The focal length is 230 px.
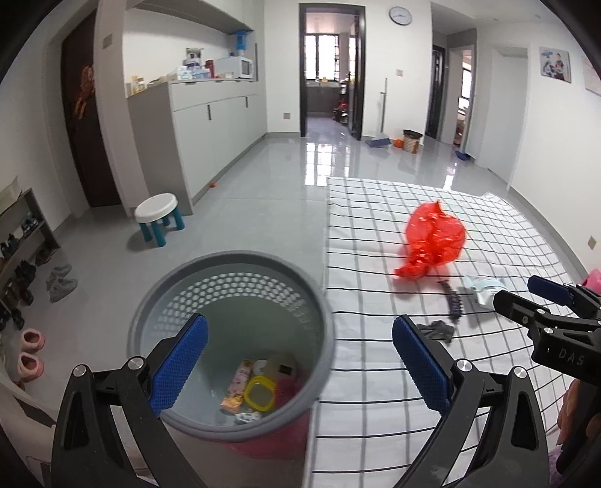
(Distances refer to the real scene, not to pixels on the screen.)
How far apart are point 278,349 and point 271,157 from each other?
210.2 centimetres

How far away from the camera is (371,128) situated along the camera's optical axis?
2654mm

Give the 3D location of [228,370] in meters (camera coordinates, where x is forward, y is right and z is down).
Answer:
(0.431, -0.155, 0.257)

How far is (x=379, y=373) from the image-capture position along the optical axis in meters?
0.220

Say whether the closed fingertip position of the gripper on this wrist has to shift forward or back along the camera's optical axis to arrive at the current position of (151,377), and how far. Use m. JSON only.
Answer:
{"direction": "back", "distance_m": 0.072}

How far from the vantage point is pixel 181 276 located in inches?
12.48

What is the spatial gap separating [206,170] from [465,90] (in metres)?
4.887

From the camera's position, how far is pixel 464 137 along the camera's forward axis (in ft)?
9.005

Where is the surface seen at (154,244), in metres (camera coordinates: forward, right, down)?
(1.113, -0.829, -0.036)

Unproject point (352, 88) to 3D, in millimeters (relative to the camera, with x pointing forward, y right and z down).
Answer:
(2631, 743, -2319)

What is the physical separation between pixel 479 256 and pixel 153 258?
130.6 cm

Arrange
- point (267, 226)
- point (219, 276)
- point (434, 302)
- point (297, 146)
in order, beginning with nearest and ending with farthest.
1. point (434, 302)
2. point (219, 276)
3. point (267, 226)
4. point (297, 146)

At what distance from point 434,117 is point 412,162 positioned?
2.600 metres

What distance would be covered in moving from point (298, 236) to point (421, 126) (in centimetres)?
270.1

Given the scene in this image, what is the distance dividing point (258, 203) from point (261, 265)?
1161 millimetres

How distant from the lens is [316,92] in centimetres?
368.3

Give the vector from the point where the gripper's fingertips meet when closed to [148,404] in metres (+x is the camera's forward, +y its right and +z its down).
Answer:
(-0.085, -0.044, 0.010)

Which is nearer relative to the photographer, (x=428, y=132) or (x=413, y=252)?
(x=413, y=252)

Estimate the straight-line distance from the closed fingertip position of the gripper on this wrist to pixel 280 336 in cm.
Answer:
31.6

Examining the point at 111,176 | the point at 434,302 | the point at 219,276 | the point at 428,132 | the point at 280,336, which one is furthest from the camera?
the point at 428,132

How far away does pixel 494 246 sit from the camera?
1.289 ft

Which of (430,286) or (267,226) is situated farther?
(267,226)

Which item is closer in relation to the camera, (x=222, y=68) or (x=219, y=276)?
(x=219, y=276)

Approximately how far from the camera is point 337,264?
13.77 inches

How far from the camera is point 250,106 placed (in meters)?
2.057

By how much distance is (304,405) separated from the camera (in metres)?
0.181

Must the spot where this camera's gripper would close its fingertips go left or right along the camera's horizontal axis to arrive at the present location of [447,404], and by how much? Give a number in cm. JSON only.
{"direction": "right", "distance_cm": 4.9}
